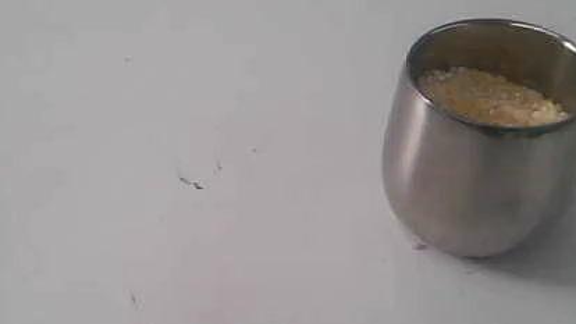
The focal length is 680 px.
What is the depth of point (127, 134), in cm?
34.4
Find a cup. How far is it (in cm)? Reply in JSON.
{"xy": [489, 138], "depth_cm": 22.2}
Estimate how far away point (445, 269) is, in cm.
27.6
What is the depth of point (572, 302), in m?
0.262
